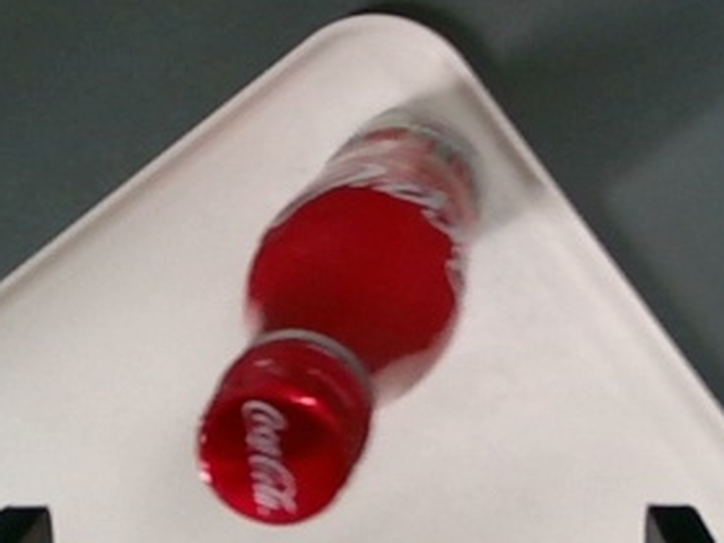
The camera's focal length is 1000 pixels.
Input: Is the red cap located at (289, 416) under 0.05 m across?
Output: Yes.
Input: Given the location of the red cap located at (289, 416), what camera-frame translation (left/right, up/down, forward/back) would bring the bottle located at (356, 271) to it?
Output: 0.010 m left; 0.022 m down; 0.040 m back.
